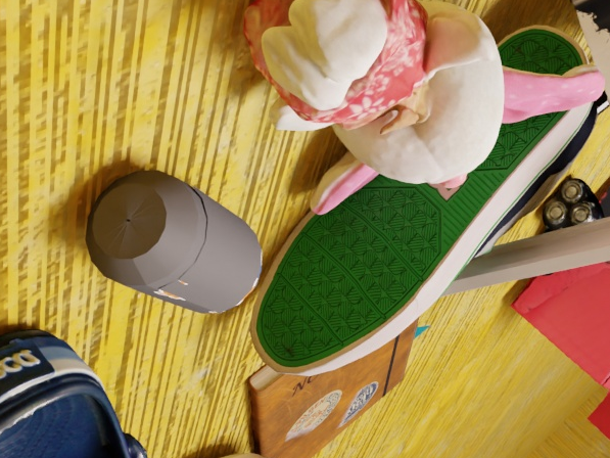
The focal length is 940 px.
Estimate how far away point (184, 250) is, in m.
0.369
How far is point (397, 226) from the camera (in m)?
0.479
